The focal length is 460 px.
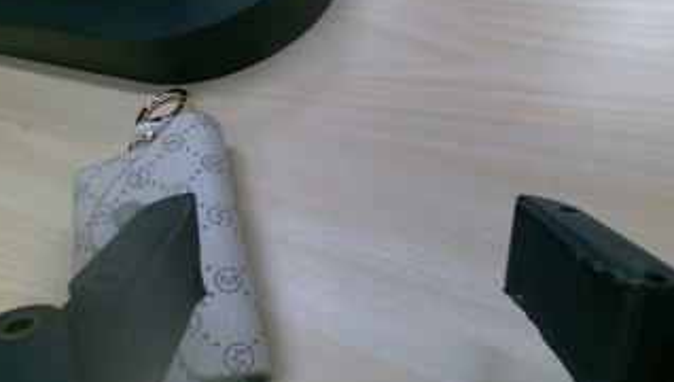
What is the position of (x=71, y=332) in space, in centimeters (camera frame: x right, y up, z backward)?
(-3.7, -2.0, -6.2)

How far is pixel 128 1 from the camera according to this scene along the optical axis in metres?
0.281

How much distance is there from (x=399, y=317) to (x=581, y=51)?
135mm

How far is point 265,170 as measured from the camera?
0.625ft

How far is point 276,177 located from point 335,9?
0.105 m

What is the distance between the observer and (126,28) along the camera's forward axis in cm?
26.5

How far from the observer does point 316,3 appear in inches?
9.13

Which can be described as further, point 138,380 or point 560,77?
point 560,77

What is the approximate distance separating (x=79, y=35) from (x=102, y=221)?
120 millimetres

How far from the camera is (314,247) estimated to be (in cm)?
16.7

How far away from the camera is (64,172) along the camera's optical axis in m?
0.211

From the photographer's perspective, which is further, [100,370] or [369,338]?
[369,338]

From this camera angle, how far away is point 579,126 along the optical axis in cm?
17.5

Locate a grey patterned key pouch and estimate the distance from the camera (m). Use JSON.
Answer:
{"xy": [227, 251], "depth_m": 0.147}

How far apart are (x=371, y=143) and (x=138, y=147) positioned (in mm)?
102

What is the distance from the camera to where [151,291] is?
0.071m

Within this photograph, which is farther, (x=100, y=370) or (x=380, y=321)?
(x=380, y=321)

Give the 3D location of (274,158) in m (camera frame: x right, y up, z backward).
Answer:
(-0.027, 0.014, -0.193)
